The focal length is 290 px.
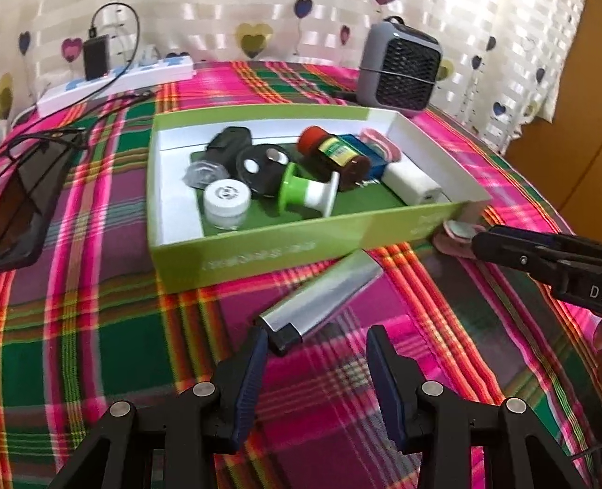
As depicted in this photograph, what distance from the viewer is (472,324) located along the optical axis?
15.3 centimetres

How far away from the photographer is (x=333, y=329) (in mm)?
139

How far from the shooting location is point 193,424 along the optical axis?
60 millimetres

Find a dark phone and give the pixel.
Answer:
[19,217]

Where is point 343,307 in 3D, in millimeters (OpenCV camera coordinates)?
(22, 32, 146)

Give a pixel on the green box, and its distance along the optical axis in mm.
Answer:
(315, 245), 150 mm

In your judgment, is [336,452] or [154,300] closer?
[336,452]

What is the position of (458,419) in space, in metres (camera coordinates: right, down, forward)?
(0.040, 0.045, 0.057)

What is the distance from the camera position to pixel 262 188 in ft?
0.592

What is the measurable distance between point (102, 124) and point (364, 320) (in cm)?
32.6

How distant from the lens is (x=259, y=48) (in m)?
0.452

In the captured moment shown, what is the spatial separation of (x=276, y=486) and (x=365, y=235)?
134 millimetres

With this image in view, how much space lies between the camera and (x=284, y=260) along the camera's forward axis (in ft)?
0.491

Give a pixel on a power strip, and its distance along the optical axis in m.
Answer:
(127, 81), 0.310 m

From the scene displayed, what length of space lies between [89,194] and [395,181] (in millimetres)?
238

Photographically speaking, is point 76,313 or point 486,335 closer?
point 76,313

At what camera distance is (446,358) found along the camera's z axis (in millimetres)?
135

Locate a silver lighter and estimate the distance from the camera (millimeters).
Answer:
[320, 297], 140 millimeters

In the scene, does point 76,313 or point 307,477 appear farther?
point 76,313

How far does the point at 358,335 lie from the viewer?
139mm

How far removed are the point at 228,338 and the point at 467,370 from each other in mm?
130
